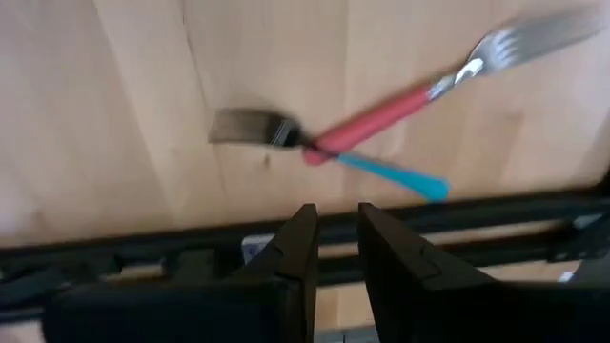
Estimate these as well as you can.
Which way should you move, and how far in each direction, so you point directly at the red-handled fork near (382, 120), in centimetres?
right 4.5 centimeters, then up 1.2 centimeters

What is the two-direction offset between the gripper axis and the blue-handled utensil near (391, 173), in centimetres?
right 5.9 centimeters, then down 3.5 centimeters

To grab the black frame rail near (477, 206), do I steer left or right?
right

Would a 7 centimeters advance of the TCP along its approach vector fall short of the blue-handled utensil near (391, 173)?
yes

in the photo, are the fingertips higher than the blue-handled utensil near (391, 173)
no

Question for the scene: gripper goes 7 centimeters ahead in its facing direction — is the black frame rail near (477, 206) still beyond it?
yes

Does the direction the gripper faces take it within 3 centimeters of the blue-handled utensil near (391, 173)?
no

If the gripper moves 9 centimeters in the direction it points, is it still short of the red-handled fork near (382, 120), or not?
yes

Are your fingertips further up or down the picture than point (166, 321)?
up

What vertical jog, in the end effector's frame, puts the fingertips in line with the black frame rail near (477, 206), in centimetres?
down 6.9 centimeters

